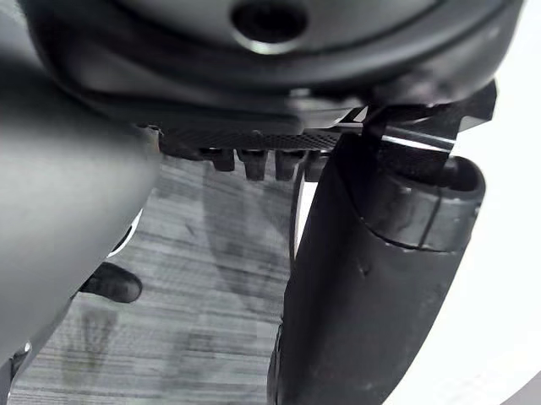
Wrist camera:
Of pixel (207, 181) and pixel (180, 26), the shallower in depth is pixel (180, 26).
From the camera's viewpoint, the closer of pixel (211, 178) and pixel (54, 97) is pixel (54, 97).
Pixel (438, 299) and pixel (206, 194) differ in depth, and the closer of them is pixel (438, 299).
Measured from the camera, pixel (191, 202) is 24.6 in away.
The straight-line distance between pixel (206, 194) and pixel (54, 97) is 23.1 in.
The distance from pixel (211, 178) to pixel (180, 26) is 24.1 in.
